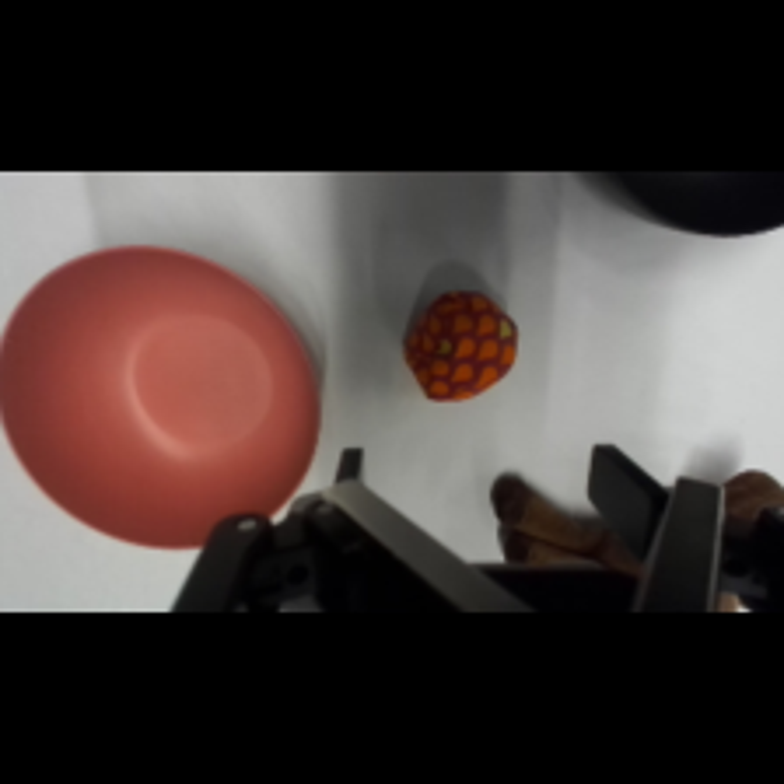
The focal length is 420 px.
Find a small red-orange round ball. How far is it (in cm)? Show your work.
Position in the image: (463, 344)
Endpoints: (413, 375), (506, 313)
Span in pixels = √((506 - 413)² + (375 - 313)²) = 112 px
Real span ≈ 6.6 cm
Depth = focal length × real span / span in pixels = 420 × 6.6 / 112 = 24.8 cm
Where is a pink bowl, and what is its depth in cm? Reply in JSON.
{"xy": [155, 393], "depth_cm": 28.9}
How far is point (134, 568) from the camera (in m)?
0.324
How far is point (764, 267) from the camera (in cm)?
28.8
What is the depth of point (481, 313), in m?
0.246
